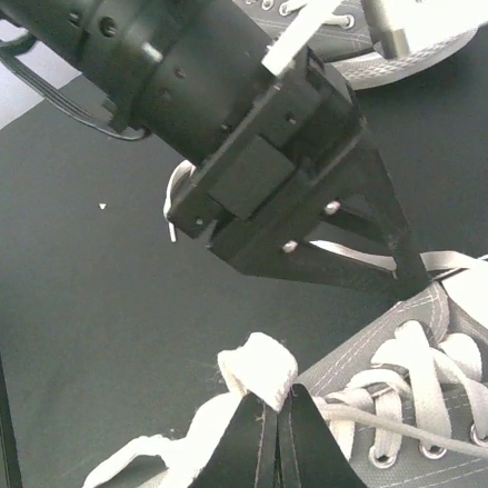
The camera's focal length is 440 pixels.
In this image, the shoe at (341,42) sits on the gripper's right.
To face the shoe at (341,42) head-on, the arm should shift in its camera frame up.
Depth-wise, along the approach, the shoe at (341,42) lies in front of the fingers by 257mm.
